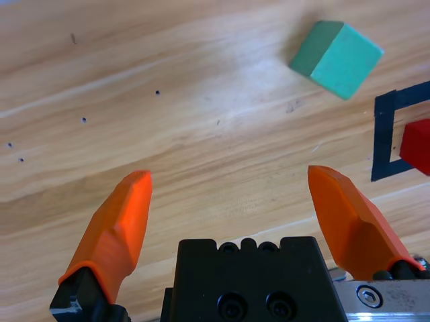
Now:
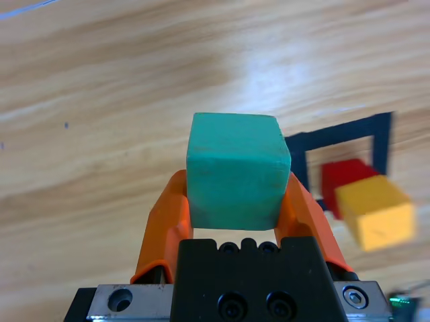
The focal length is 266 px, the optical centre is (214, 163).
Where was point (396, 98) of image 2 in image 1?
out of view
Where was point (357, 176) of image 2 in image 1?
out of view
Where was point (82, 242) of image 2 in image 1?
[157, 223]
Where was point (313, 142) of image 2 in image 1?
[403, 101]
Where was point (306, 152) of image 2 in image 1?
[395, 111]
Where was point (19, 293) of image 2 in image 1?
hidden
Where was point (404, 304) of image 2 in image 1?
out of view
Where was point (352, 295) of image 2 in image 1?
on the gripper
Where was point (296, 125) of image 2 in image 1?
[389, 83]
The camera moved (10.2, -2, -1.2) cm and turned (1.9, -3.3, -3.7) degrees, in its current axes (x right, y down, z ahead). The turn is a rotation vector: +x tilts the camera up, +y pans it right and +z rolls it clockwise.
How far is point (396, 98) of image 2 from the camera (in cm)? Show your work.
In image 1: out of view, so can't triangulate
Depth: about 23.4 cm
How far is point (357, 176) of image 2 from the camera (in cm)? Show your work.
In image 1: out of view, so can't triangulate
Depth: about 23.6 cm
